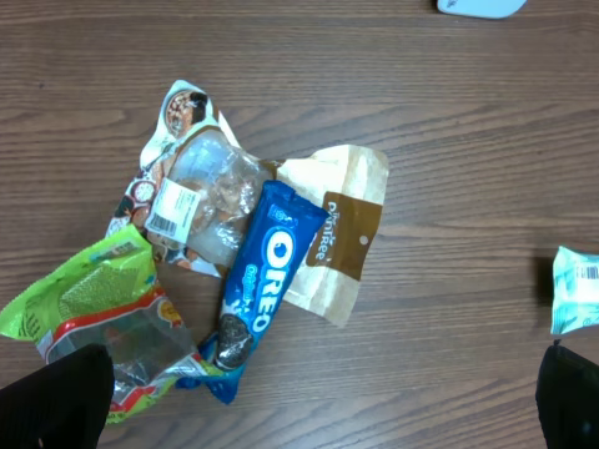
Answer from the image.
(1) Could you check which is nearer to the camera, the point at (x=547, y=371) or the point at (x=75, y=303)?
Solution: Looks like the point at (x=547, y=371).
(2) Please report the distance between the lens and the point at (x=174, y=371). Give it in millimeters.
Solution: Close to 301 mm.
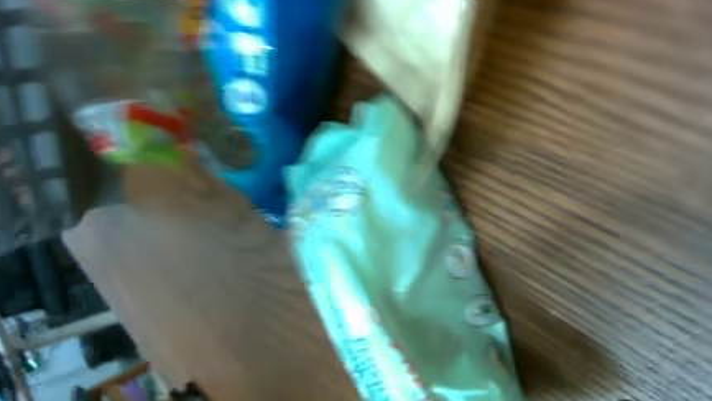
(3) Could you check which is nearer to the camera, the point at (x=250, y=383) or the point at (x=365, y=145)?
Solution: Looks like the point at (x=365, y=145).
(4) Please report the distance between the lens and the point at (x=691, y=87). Give it in millimeters.
Solution: Close to 115 mm.
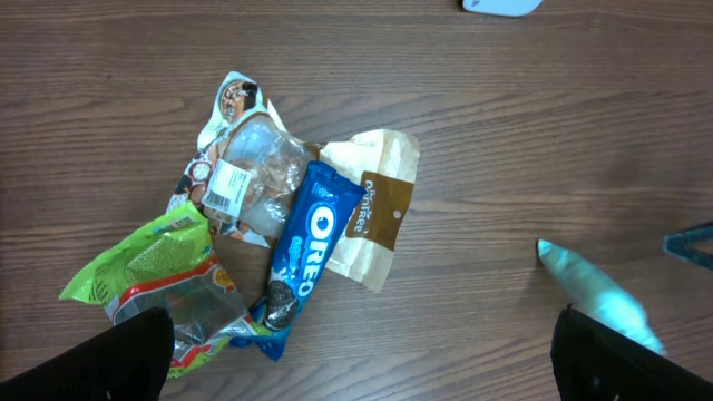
(5) Please report the distance between the lens and the point at (x=202, y=47). Give it in millimeters.
Solution: Close to 374 mm.
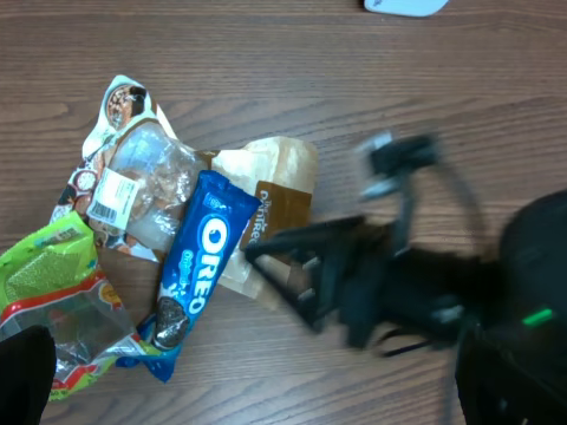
(6) Please report the distance between the lens and the point at (x=560, y=77). Give it in millimeters.
Solution: Close to 485 mm.
